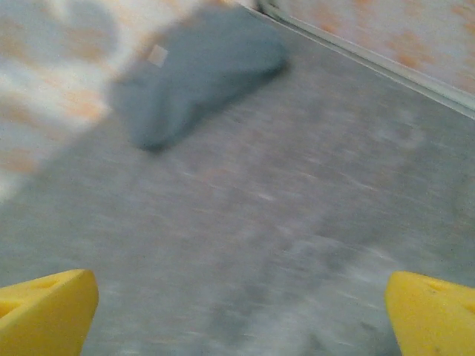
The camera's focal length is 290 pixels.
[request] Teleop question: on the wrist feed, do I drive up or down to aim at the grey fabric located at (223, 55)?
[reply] up
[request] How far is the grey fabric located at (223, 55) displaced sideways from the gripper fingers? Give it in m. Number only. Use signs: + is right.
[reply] -0.023
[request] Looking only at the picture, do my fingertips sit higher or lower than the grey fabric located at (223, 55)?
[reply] lower
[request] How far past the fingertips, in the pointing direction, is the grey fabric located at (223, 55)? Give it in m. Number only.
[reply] 0.358
